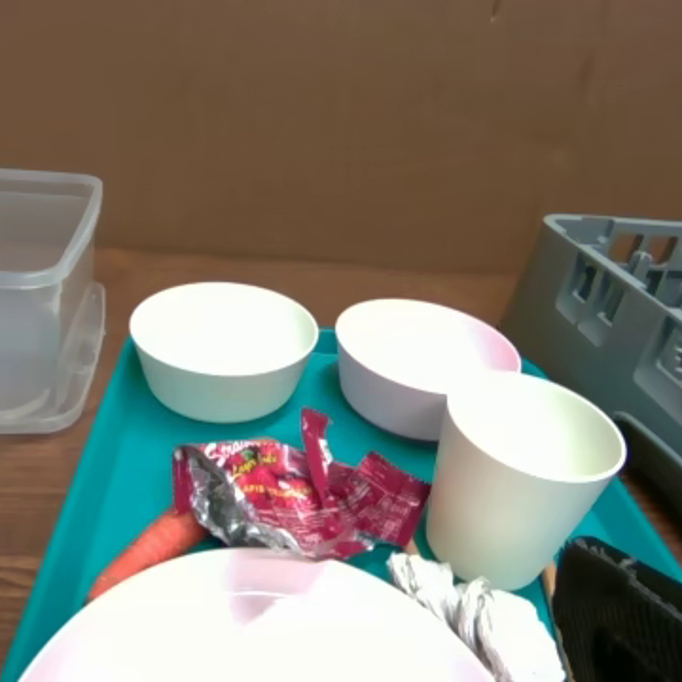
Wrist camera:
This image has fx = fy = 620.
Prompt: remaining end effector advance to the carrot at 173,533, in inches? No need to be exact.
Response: approximately 6in

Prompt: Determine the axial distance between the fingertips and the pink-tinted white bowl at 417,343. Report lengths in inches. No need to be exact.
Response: approximately 13in

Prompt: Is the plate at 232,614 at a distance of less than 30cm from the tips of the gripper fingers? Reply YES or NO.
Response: YES

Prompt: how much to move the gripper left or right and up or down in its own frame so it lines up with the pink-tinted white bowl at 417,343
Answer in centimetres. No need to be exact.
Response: 11cm to the right; 12cm down

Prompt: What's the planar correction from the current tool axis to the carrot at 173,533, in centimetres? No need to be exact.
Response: 4cm to the left; 13cm down

